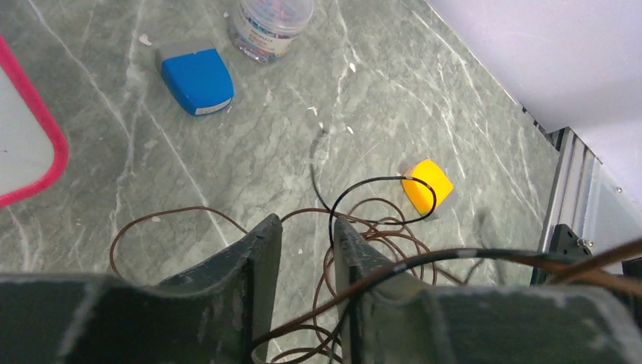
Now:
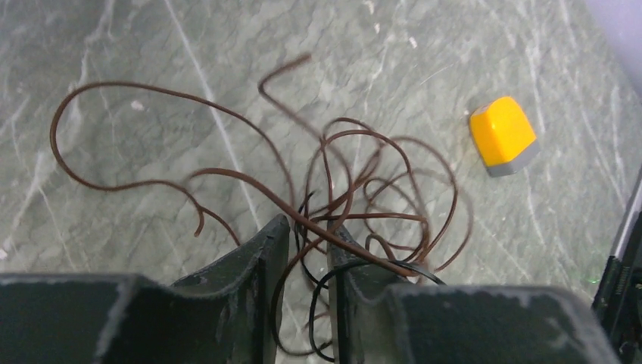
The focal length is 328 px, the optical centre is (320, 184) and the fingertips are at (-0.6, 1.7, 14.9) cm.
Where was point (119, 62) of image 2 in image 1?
[141, 191]
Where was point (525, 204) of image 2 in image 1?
[456, 237]
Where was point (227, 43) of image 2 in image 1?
[213, 161]
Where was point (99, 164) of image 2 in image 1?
[135, 265]
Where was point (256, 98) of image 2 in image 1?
[237, 197]
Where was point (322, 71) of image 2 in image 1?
[283, 167]
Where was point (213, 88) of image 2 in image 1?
[206, 196]
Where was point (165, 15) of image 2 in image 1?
[168, 150]
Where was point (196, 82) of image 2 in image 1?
[194, 194]
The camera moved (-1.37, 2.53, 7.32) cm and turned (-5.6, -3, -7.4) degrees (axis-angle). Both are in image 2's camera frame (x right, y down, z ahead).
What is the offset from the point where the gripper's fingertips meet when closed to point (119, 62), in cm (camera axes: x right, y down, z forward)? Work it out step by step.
In image 1: (141, 191)
Lens distortion: small
With the camera's turn undone = (141, 191) rotated by (5.6, 3, 7.4) degrees = (164, 138)
Shift in y = 138 - 62 = 76 px
Pixels from centre = 138 - 184 = -46 px
Depth = (focal length * move down - pixels from centre * move ahead) / shift = (328 * 2.53 - (-46) * 7.32) / 76 = (829.84 - (-336.72)) / 76 = 1166.56 / 76 = 15.3 cm
Right of the camera = (x - centre x) * depth / focal length = (119 - 320) * 15.3 / 328 = -9.4 cm
Down from the camera = (y - centre y) * depth / focal length = (62 - 184) * 15.3 / 328 = -5.7 cm
From the fingertips = (right, down, depth) - fingertips = (-9.4, -5.7, 15.3) - (-0.6, 1.7, 14.9) = (-8.8, -7.4, 0.4) cm
Between the fingers? no
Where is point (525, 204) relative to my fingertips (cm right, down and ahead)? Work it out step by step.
In image 1: (456, 237)
Lens distortion: small
With the camera's turn undone = (456, 237) rotated by (5.6, 3, 7.4) degrees = (468, 224)
Shift in x = 468 - 525 = -57 px
Pixels from centre = 468 - 320 = 148 px
Depth = (focal length * move right - pixels from centre * move ahead) / shift = (328 * (-1.37) - 148 * 7.32) / (-57) = (-449.36 - 1083.36) / (-57) = -1532.72 / (-57) = 26.9 cm
Right of the camera: about 17.0 cm
Down from the camera: about 1.7 cm
From the fingertips = (right, down, depth) - fingertips = (17.0, 1.7, 26.9) - (-0.6, 1.7, 14.9) = (17.6, 0.0, 12.0) cm
Between the fingers? no
